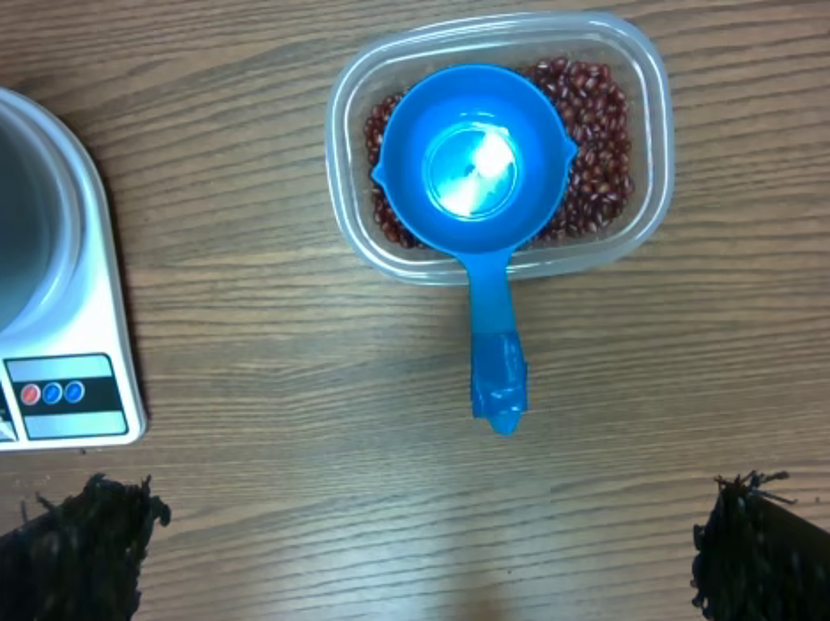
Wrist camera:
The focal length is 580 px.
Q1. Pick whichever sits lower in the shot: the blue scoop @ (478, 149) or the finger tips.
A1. the finger tips

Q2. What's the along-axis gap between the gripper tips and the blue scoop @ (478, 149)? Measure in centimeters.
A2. 23.5

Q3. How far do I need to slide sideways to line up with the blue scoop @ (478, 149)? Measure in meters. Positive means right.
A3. +0.023

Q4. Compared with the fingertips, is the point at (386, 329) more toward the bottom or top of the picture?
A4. top

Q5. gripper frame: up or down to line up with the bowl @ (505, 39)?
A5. up

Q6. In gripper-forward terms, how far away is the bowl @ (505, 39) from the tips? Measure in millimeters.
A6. 219

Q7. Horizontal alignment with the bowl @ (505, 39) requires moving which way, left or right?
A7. right

